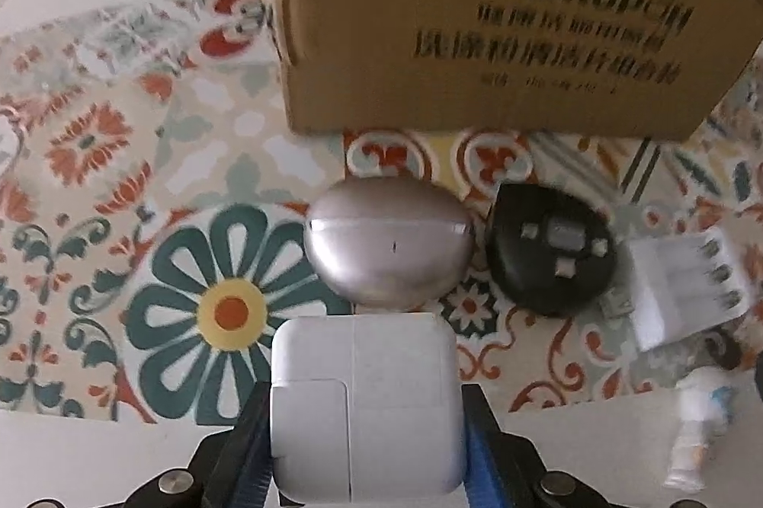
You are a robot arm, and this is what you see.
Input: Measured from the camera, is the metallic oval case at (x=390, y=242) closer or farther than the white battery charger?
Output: Farther
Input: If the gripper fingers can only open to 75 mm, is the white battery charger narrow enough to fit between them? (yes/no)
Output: Yes
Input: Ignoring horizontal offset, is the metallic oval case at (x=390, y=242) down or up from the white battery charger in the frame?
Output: Up
